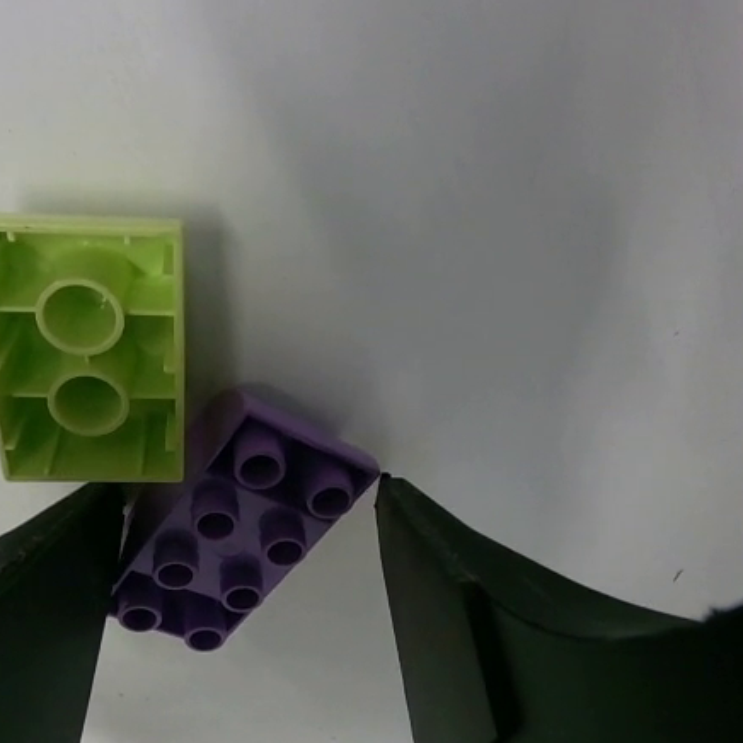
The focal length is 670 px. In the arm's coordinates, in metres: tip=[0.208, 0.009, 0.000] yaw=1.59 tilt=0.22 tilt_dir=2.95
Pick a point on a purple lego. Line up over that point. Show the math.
Purple lego: at (215, 537)
Where the gripper would land: (247, 492)
Offset right in the picture ≈ -0.006 m
Offset up in the picture ≈ 0.008 m (measured in the arm's xy plane; from this camera angle, the point appears below the landing spot)
Picture right, in the arm's axes = (cos(yaw), sin(yaw)) = (cos(1.59), sin(1.59)) = (-0.019, 1.000)
Picture up, in the arm's axes = (-sin(yaw), cos(yaw)) = (-1.000, -0.019)
Move = offset right · picture right + offset up · picture up = -0.006 · (-0.019, 1.000) + 0.008 · (-1.000, -0.019) = (-0.008, -0.006) m
Target = tip + move = (0.208, 0.009) + (-0.008, -0.006) = (0.200, 0.003) m
Distance to move = √((-0.008)² + (-0.006)²) = 0.010 m
Lined up already (within 0.02 m)? 0.010 < 0.02, so yes
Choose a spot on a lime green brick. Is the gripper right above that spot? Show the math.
Lime green brick: at (75, 299)
Where the gripper would land: (247, 492)
Offset right in the picture ≈ -0.026 m
Offset up in the picture ≈ 0.054 m
Picture right, in the arm's axes = (cos(yaw), sin(yaw)) = (cos(1.59), sin(1.59)) = (-0.019, 1.000)
Picture up, in the arm's axes = (-sin(yaw), cos(yaw)) = (-1.000, -0.019)
Move = offset right · picture right + offset up · picture up = -0.026 · (-0.019, 1.000) + 0.054 · (-1.000, -0.019) = (-0.054, -0.027) m
Target = tip + move = (0.208, 0.009) + (-0.054, -0.027) = (0.154, -0.018) m
Distance to move = √((-0.054)² + (-0.027)²) = 0.060 m
Lined up (within 0.02 m)? 0.060 ≥ 0.02, so no
